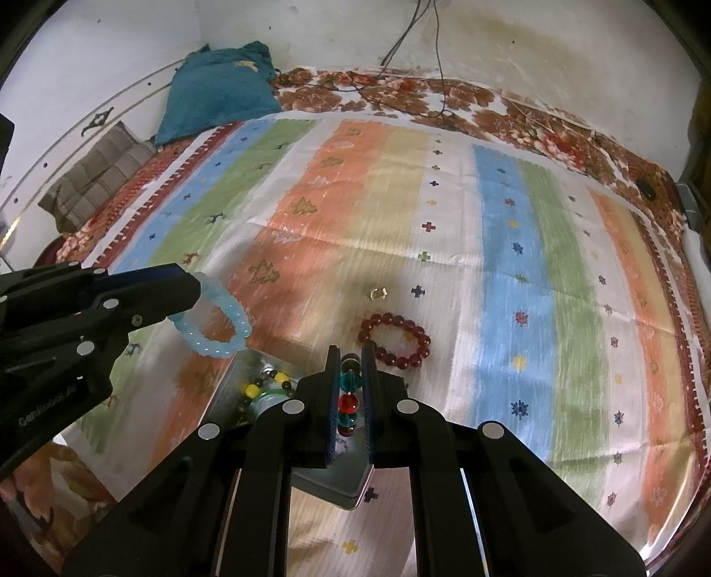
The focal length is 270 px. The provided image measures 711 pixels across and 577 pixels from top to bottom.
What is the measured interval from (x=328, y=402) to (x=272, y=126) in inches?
27.98

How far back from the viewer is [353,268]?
1.110ft

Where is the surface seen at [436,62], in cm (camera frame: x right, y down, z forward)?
(26.8, -74.8, 63.2)

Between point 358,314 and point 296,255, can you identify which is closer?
point 358,314

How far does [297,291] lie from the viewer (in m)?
0.319

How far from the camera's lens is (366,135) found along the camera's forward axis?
528mm

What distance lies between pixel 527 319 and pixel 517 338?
0.110ft

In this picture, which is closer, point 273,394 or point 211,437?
point 211,437

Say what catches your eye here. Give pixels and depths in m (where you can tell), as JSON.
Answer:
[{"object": "small metal tin", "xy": [338, 484], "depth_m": 0.203}, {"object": "multicoloured bead bracelet", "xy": [349, 400]}, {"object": "folded grey blanket", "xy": [98, 173]}, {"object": "black-and-yellow bead bracelet", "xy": [267, 384]}]

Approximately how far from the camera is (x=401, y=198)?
0.411 m

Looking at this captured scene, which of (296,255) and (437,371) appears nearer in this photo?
(437,371)

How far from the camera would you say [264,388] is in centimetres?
24.9

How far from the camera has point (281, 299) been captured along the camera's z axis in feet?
1.024

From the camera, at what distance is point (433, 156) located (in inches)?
18.99

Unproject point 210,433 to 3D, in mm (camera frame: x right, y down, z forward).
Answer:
(-40, 40, 61)

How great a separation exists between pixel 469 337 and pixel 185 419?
1.053 feet

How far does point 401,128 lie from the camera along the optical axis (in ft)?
1.805

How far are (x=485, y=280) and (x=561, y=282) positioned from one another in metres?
0.137
